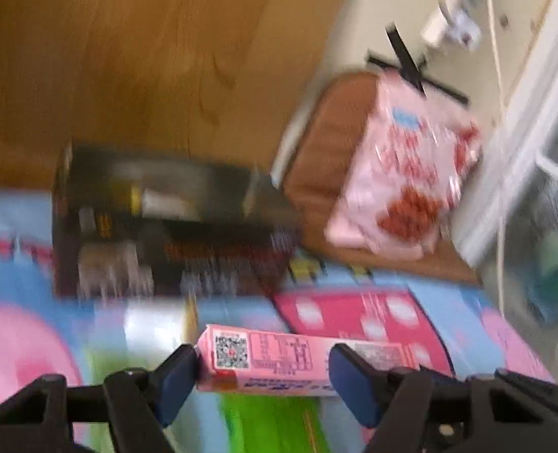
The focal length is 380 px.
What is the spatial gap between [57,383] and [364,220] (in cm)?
46.2

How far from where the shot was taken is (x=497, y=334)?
451 mm

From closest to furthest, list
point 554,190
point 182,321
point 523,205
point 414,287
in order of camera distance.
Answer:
1. point 182,321
2. point 414,287
3. point 554,190
4. point 523,205

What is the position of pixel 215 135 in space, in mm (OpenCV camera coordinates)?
(-80, -116, 469)

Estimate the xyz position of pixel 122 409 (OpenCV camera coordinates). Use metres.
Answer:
(-0.035, 0.040, 0.072)

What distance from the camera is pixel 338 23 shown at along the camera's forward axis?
1.433 ft

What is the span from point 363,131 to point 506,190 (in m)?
0.364

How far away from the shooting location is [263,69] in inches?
16.85

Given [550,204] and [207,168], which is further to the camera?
[550,204]

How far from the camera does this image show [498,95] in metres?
0.600

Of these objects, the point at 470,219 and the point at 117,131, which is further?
the point at 470,219

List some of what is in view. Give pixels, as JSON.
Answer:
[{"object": "long pink snack box", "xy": [260, 358]}]

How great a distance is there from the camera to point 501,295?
1.676 feet

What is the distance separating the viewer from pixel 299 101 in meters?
0.475

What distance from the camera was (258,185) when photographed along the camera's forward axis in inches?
14.51

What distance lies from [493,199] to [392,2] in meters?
0.437

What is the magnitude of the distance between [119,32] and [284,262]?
30.3 centimetres

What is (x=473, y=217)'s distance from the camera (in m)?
0.702
